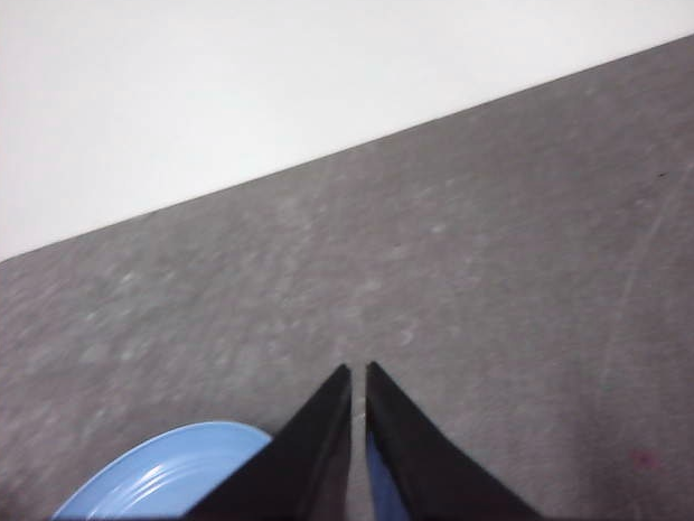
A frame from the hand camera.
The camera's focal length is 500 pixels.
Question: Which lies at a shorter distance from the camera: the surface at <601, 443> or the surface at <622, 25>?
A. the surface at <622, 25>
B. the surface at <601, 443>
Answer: B

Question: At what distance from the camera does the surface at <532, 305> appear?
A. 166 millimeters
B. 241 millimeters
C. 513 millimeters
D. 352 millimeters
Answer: D

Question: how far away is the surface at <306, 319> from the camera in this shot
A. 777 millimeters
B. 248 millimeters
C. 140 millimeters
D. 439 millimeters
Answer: D

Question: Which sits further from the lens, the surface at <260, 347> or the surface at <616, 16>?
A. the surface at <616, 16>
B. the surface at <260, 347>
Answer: A

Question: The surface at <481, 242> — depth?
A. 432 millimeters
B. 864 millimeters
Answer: A

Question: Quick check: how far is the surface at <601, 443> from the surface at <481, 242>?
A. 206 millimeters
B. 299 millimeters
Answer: A

